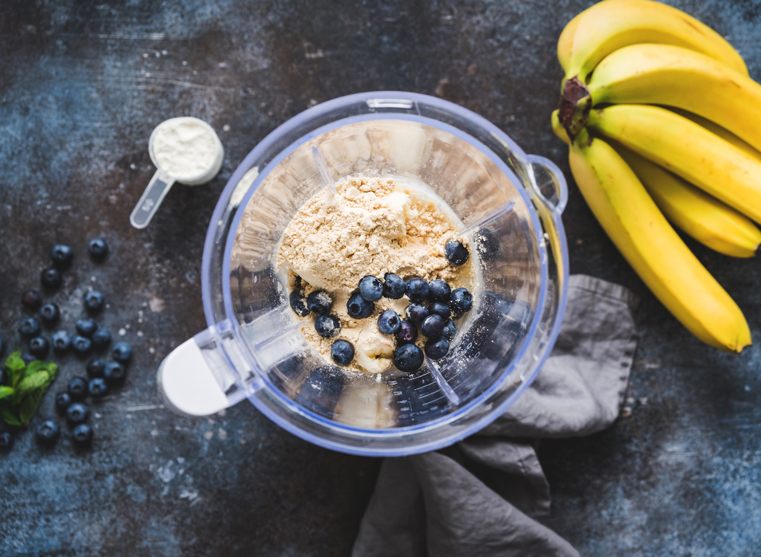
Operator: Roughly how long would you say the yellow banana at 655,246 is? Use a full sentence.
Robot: The length of the yellow banana at 655,246 is about 6.3 inches.
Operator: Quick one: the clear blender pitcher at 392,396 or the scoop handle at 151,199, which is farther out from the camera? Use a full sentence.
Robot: Of the scoop handle at 151,199 and the clear blender pitcher at 392,396, the more remote from the camera is the scoop handle.
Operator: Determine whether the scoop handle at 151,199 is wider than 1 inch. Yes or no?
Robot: No.
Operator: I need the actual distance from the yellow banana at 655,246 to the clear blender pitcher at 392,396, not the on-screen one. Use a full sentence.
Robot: As the crow flies, the yellow banana at 655,246 to the clear blender pitcher at 392,396 is 7.2 inches.
